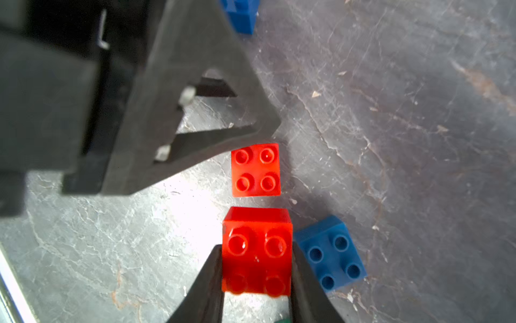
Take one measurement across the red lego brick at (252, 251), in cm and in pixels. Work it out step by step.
Real span ~ 3.2 cm
Edges: (222, 250), (291, 253)
Apparent span = sqrt((291 - 222)**2 + (253 - 250)**2) = 69 px
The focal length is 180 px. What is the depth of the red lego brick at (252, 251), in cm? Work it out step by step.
Distance from the camera = focal length * real span / apparent span = 180 * 3.2 / 69 = 8.3 cm
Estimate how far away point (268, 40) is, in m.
0.14
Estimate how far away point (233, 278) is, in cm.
8.1
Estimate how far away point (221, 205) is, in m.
0.14
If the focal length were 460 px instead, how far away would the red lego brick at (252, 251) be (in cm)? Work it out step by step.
Distance from the camera = focal length * real span / apparent span = 460 * 3.2 / 69 = 21.3 cm
